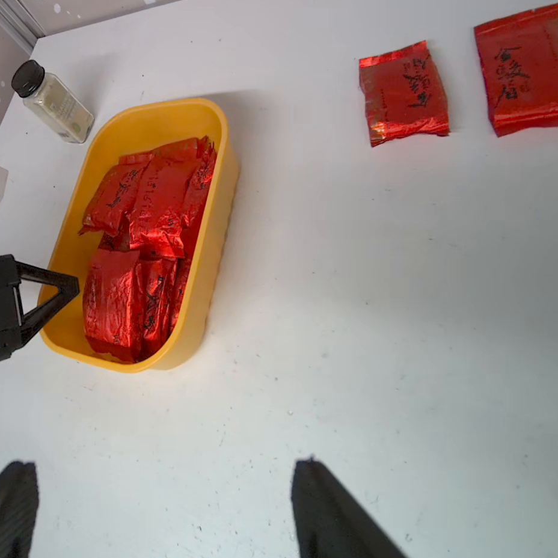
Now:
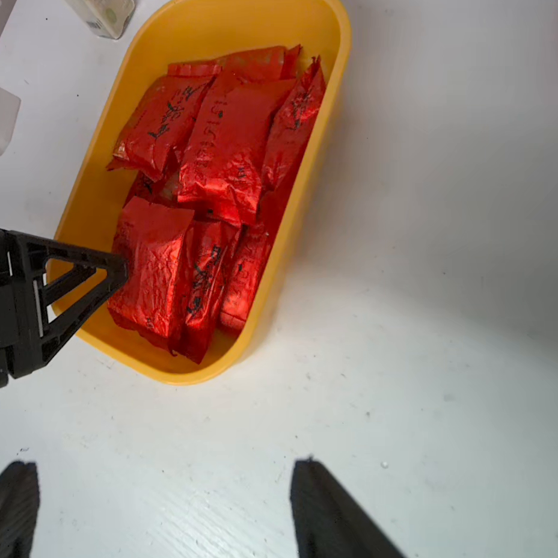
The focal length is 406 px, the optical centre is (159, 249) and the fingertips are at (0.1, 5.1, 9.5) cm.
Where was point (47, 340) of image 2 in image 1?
[24, 328]
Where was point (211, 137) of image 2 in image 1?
[148, 201]
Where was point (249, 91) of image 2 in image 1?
[172, 168]
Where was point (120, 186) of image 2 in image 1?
[90, 246]
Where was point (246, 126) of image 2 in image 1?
[171, 191]
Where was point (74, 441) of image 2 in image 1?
[67, 455]
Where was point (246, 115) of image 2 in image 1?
[171, 184]
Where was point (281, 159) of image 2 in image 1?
[192, 208]
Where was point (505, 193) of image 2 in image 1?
[341, 215]
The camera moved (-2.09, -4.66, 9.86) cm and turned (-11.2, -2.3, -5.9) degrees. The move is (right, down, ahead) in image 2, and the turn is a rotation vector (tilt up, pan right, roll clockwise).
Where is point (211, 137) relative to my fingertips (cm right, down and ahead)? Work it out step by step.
Same point in image 1: (148, 201)
Lens distortion: small
With the camera's turn undone = (148, 201) rotated by (11.2, 2.3, 5.9) degrees = (174, 118)
Shift in x = 174 − 211 = -37 px
Pixels from centre = 174 − 159 = 15 px
Depth = (focal length × move right − pixels from centre × move ahead) / shift = (406 × (-2.09) − 15 × 9.86) / (-37) = (-848.54 − 147.9) / (-37) = -996.44 / (-37) = 26.9 cm
Right of the camera ≈ 3.4 cm
Down from the camera ≈ -7.0 cm
From the fingertips = (right, down, depth) − fingertips = (3.4, -7.0, 26.9) − (0.1, 5.1, 9.5) = (3.3, -12.1, 17.4) cm
Between the fingers? no
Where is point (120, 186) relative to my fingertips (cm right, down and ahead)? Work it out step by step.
Same point in image 1: (90, 246)
Lens distortion: small, but non-square pixels can throw off triangulation
Depth by eye ≈ 31.7 cm
Right of the camera ≈ -3.0 cm
Down from the camera ≈ -4.6 cm
From the fingertips = (right, down, depth) − fingertips = (-3.0, -4.6, 31.7) − (0.1, 5.1, 9.5) = (-3.1, -9.7, 22.2) cm
Between the fingers? no
